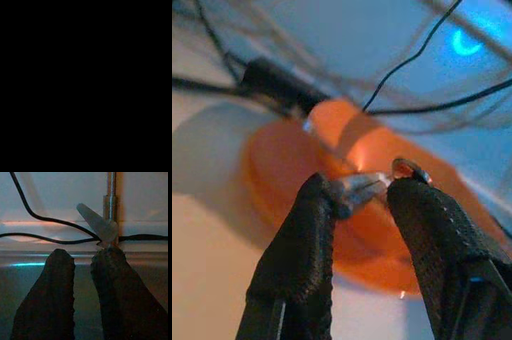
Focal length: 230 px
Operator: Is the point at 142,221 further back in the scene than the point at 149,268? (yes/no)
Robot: yes
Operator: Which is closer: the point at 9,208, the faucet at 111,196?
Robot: the faucet at 111,196
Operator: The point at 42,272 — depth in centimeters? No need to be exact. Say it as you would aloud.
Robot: eight centimetres
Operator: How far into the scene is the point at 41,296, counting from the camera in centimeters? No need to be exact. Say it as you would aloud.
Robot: seven centimetres
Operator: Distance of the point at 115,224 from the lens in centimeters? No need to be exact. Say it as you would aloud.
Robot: thirty-four centimetres
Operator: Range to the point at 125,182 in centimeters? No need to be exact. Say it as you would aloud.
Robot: thirty-eight centimetres
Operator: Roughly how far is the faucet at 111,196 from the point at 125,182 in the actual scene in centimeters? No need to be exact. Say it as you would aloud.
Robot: six centimetres
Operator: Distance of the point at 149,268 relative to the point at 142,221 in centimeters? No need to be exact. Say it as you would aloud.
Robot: eleven centimetres
